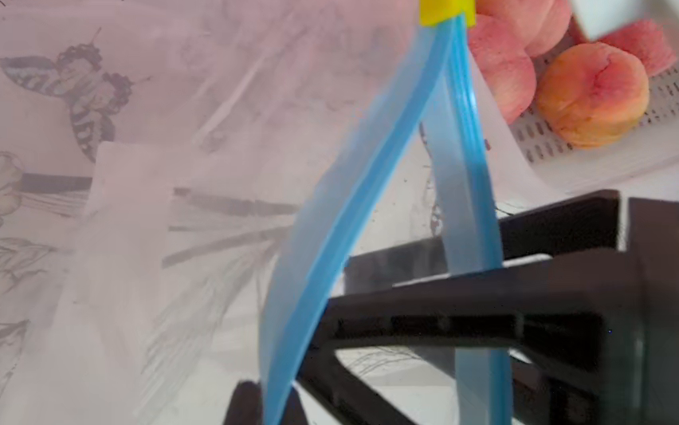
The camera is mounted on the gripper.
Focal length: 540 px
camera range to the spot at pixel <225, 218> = 33.4 cm
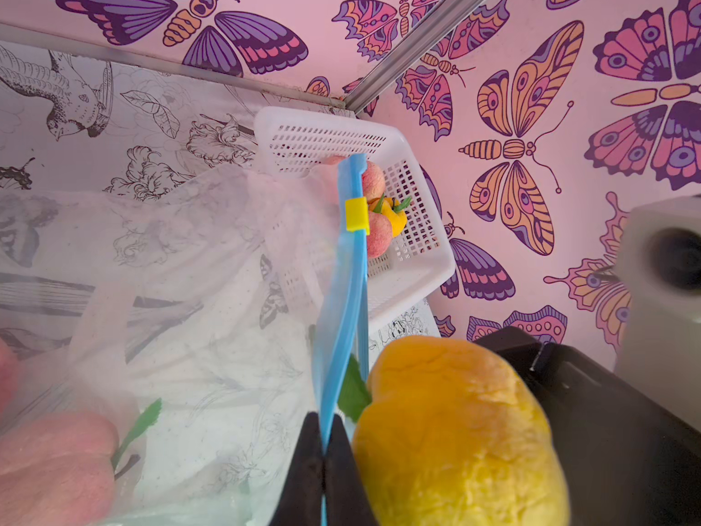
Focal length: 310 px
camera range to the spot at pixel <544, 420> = 9.5 cm
